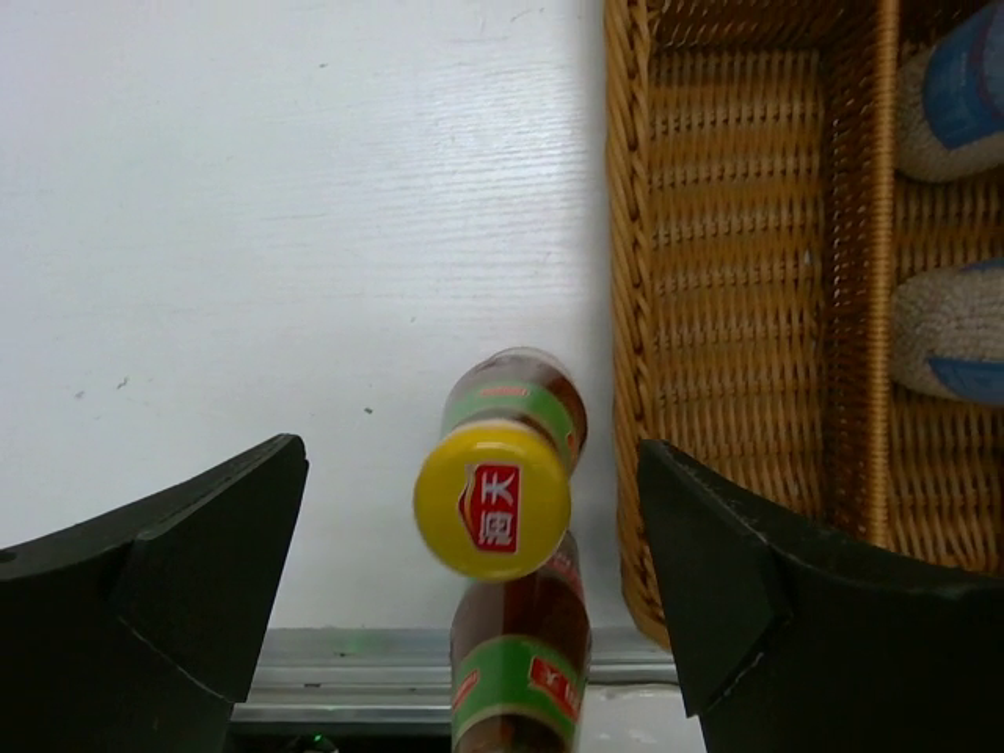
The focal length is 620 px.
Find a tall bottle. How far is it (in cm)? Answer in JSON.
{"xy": [521, 639], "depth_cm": 19.2}
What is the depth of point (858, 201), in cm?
25.0
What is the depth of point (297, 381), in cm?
32.2
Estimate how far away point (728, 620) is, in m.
0.092
